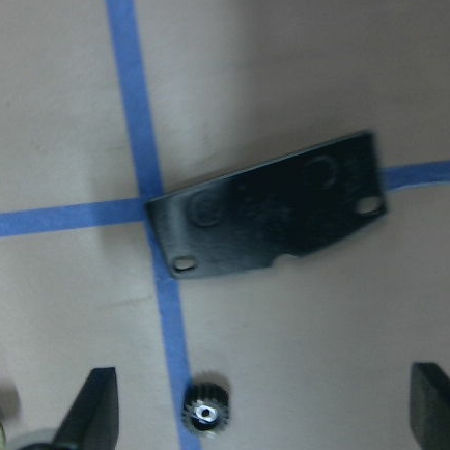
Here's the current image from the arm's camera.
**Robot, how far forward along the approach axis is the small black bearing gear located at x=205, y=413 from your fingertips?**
Roughly 5.0 cm.

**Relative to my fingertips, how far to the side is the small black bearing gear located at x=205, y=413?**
For the small black bearing gear located at x=205, y=413: 2.1 cm left.

